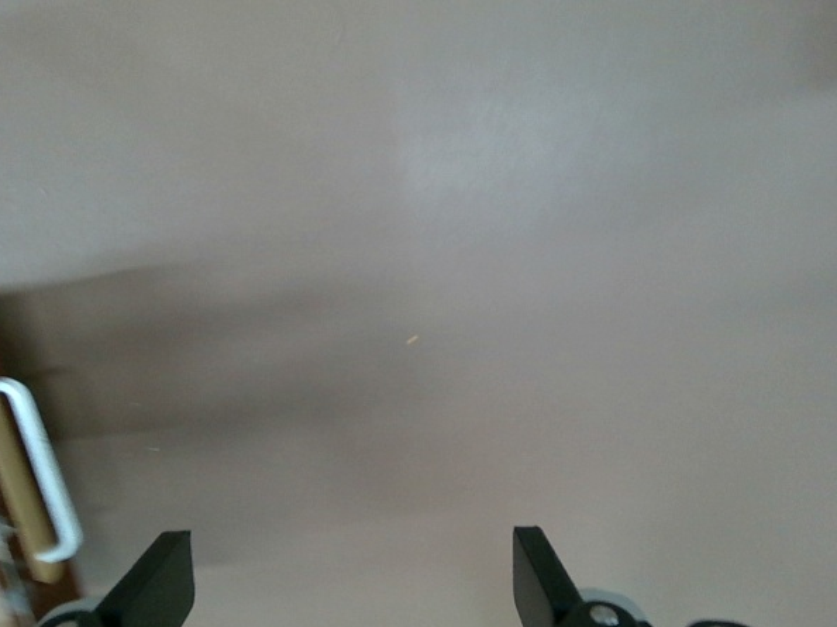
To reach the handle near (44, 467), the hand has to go left.
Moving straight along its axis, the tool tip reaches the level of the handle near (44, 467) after 0.296 metres.
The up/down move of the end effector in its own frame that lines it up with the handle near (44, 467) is 0.084 metres down.
